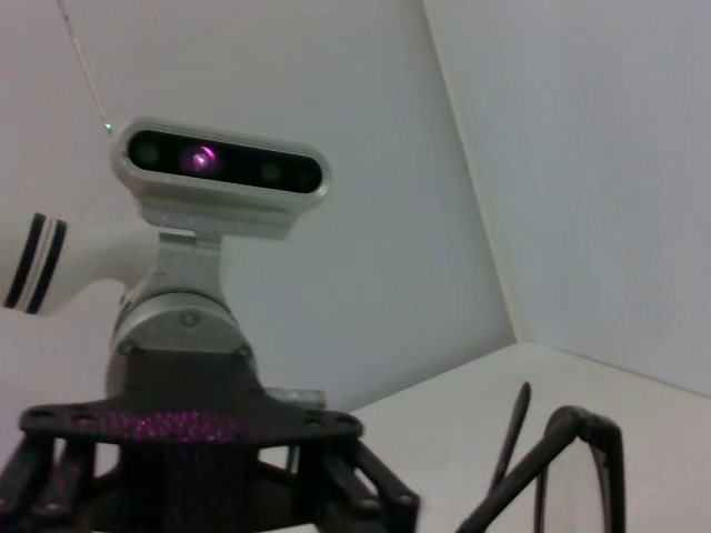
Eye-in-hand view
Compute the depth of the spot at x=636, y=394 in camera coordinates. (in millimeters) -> Approx. 594 mm.
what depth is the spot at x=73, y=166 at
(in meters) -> Approx. 0.698 m.
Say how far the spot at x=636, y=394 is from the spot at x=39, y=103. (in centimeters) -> Approx. 63.3 cm.
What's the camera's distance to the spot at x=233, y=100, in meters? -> Approx. 0.729 m.
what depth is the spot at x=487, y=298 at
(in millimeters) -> Approx. 818 mm.
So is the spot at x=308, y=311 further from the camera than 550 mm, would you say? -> Yes.
